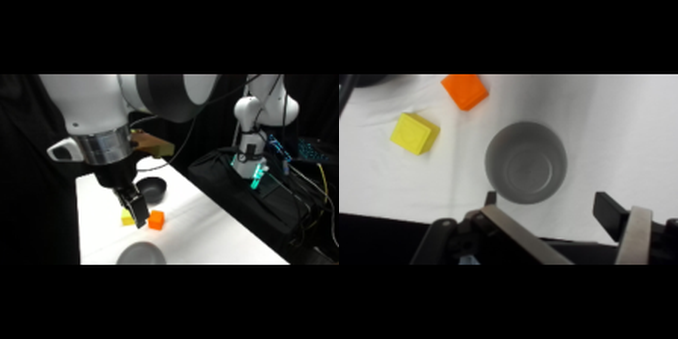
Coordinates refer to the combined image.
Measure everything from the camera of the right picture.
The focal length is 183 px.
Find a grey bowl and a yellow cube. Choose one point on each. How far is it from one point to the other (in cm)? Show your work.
Grey bowl: at (526, 162), depth ≈ 33.7 cm
Yellow cube: at (414, 133), depth ≈ 32.1 cm
Gap in the image plane ≈ 20.4 cm
Depth gap = 33.7 − 32.1 = 1.6 cm
Total distance = √(gap in the image plane² + depth gap²) = √(20.4² + 1.6²) = 20.5 cm
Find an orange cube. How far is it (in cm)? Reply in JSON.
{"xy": [465, 91], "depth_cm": 30.4}
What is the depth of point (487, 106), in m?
0.359
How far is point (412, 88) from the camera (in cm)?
34.6
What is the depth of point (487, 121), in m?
0.367
